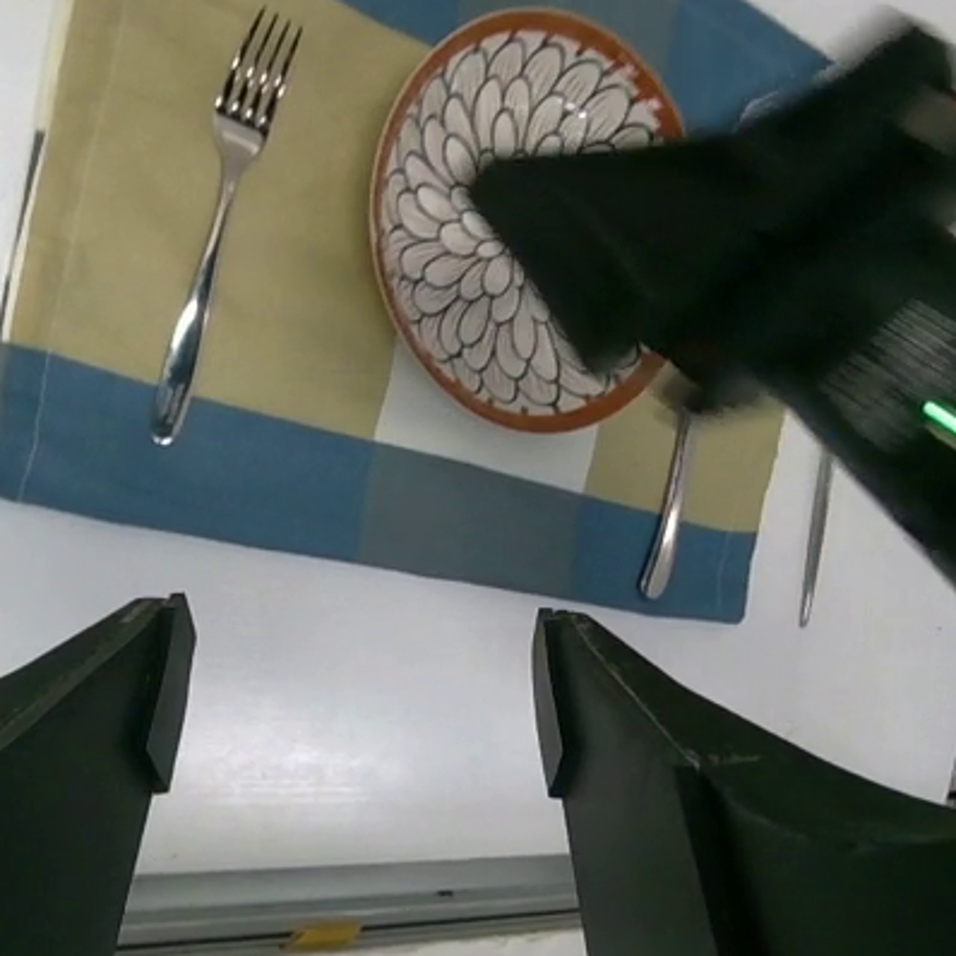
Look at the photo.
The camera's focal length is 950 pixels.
<question>lateral offset of the plate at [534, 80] from the gripper fingers? Answer in cm. Leave out the unit. Count right as positive.</question>
<answer>7.4</answer>
<question>Determine whether the placemat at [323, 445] is positioned to the right of the gripper in the frame. Yes or no?</question>
<answer>No</answer>
<question>Forward gap along the tool axis between gripper tips and the placemat? Answer in cm. Leave out the unit.</question>
<answer>24.0</answer>
